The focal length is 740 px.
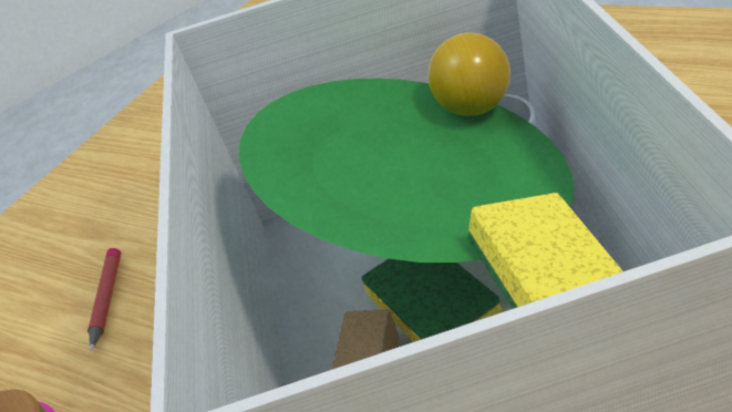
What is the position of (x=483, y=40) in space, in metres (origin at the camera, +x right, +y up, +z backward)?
(0.092, 0.130, -0.577)

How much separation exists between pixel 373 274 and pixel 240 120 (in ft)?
0.611

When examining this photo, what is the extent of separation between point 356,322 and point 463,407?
244 mm

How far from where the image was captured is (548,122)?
2.203 ft

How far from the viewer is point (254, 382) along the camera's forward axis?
1.614 ft

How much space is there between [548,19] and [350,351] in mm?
301

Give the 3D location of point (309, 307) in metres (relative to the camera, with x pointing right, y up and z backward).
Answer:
(-0.049, -0.089, -0.648)

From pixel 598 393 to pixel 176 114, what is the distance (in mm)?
343

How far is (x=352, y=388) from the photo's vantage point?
0.311 meters

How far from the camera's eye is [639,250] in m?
0.535

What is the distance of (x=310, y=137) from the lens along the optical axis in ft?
1.871

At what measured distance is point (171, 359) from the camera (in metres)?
0.348

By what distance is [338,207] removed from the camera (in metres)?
0.500

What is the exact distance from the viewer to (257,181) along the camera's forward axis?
0.502 metres

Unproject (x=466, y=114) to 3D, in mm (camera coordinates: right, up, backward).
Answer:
(82, 74, -595)

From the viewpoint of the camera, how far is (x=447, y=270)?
602 millimetres
